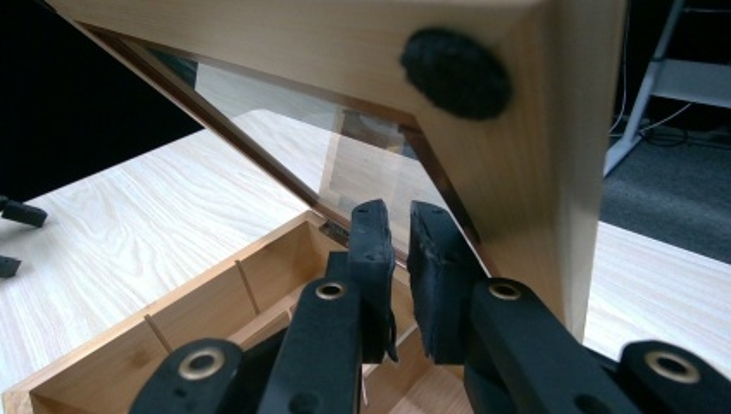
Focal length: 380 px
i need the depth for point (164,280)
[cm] The depth is 38.7cm.
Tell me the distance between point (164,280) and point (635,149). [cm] That's roughly 203.8cm.
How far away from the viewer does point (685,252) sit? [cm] That's 35.7cm.
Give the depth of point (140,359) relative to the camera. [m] Close to 0.260m.
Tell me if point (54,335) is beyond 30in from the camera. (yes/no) No.
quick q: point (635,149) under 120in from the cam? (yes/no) Yes.
